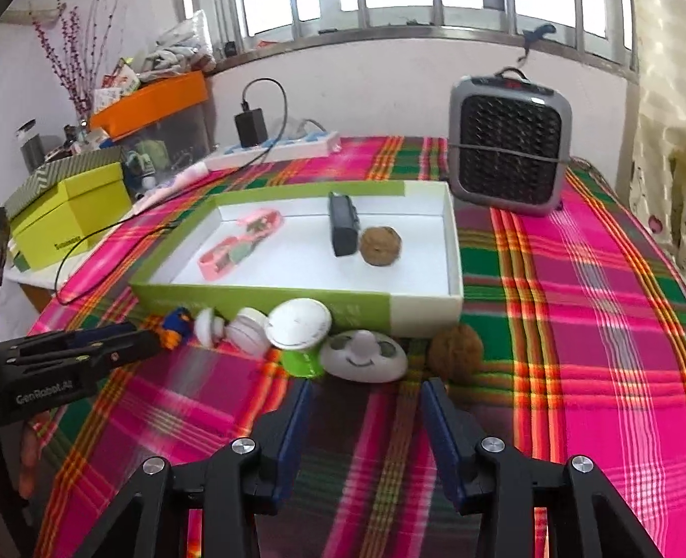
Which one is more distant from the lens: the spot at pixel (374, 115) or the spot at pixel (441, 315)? the spot at pixel (374, 115)
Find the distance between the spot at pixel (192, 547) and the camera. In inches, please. 3.7 in
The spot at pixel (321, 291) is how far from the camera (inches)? 6.5 in
